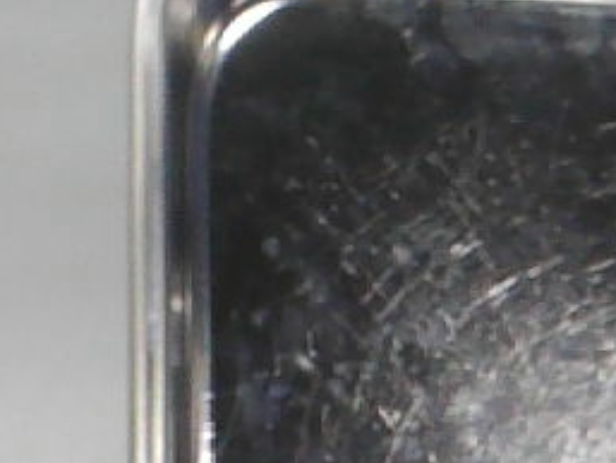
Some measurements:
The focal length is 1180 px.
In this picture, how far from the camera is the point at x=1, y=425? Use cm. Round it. 129 cm
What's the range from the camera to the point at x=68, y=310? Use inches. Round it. 55 in
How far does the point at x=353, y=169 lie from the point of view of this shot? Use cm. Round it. 20 cm
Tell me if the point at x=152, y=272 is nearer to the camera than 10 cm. No
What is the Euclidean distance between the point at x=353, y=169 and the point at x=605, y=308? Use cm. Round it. 5 cm
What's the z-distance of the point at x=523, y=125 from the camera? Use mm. 208 mm
